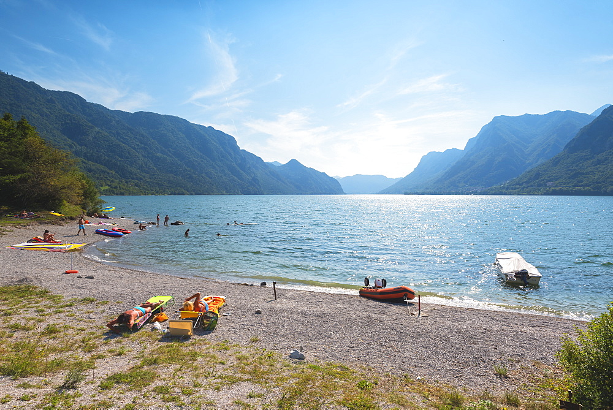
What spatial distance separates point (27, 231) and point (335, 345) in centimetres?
4335

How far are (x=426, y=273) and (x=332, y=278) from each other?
31.5ft

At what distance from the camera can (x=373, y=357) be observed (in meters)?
10.5

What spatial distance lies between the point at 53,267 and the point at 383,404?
26.2m

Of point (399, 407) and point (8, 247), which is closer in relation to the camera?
point (399, 407)

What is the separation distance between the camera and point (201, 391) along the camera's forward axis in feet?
23.9

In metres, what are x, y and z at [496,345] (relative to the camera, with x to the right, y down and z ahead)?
(8.33, 6.16, 12.08)

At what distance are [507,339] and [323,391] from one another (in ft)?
34.0

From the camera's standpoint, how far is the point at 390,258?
108ft

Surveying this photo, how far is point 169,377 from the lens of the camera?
795 cm

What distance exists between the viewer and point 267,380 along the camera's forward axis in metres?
8.13

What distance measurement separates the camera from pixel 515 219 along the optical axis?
7731 cm

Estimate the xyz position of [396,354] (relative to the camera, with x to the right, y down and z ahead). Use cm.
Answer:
(356, 588, 1082)

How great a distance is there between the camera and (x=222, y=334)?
12023mm

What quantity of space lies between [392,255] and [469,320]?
63.3ft

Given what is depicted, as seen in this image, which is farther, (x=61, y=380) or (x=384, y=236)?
(x=384, y=236)

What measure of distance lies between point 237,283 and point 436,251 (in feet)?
89.7

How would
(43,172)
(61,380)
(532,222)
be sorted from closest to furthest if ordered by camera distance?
(61,380)
(43,172)
(532,222)

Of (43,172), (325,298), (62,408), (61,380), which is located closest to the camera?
(62,408)

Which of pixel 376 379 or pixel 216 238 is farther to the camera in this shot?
pixel 216 238

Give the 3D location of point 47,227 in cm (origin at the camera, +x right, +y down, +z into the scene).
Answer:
(-3801, 324, 4038)

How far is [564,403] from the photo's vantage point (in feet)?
20.3

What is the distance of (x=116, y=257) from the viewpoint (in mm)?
30422
